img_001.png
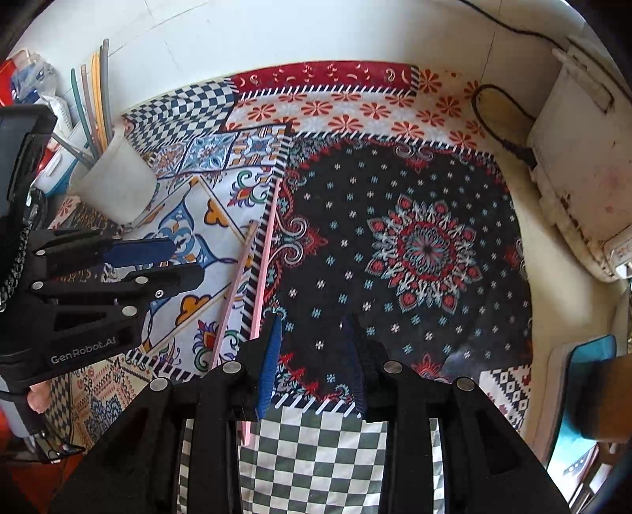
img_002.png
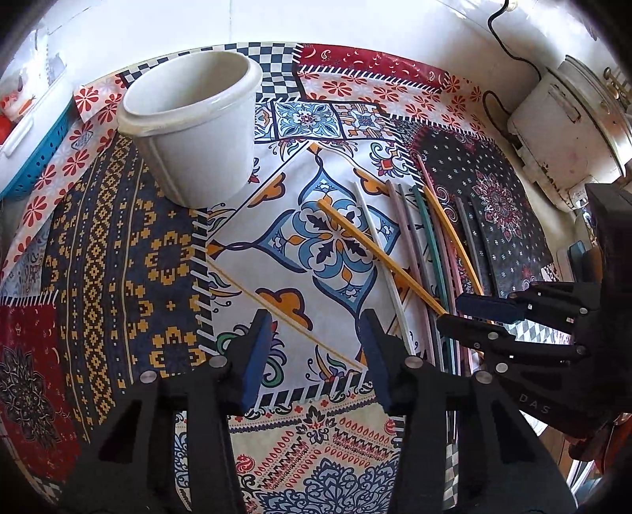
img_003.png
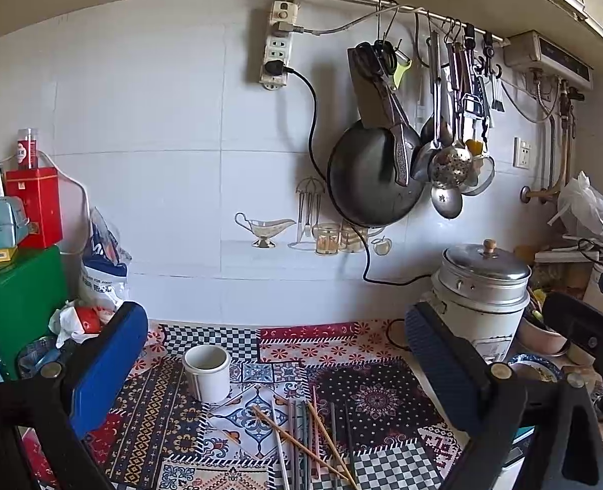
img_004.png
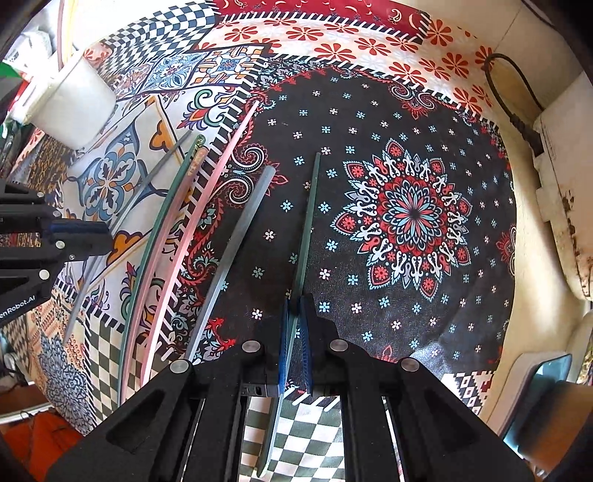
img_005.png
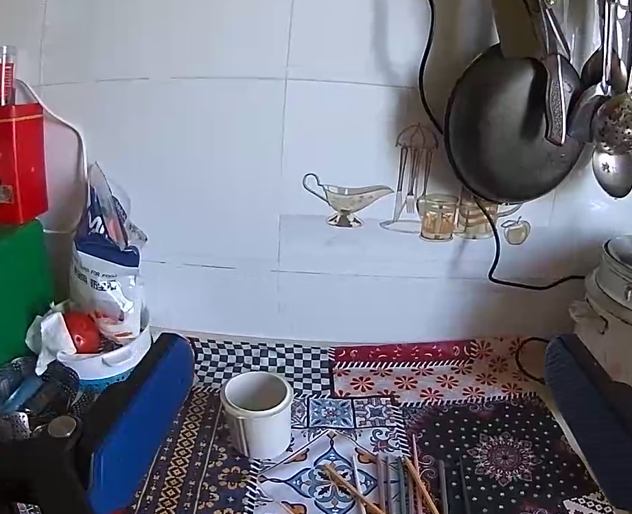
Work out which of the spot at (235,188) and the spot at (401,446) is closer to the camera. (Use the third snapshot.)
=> spot at (401,446)
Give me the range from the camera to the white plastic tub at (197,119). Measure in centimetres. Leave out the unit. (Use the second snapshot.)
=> 9.3
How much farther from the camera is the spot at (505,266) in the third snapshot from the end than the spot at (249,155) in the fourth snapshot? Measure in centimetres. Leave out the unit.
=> 43.5
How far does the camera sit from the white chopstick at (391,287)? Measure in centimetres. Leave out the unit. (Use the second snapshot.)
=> 17.6
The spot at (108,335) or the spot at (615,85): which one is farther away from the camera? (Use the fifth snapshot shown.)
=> spot at (108,335)
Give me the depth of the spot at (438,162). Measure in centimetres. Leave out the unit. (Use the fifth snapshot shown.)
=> 60.1
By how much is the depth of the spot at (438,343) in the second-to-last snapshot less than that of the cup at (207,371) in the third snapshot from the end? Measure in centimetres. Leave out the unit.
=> 39.0
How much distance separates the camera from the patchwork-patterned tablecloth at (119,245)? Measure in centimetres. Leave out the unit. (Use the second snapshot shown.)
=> 14.6
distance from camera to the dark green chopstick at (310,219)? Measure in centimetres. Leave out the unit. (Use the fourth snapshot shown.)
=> 13.5
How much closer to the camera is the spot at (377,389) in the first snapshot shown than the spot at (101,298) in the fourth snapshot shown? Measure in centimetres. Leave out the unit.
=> 6.2
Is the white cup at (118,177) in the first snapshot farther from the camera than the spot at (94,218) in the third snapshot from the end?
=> Nope
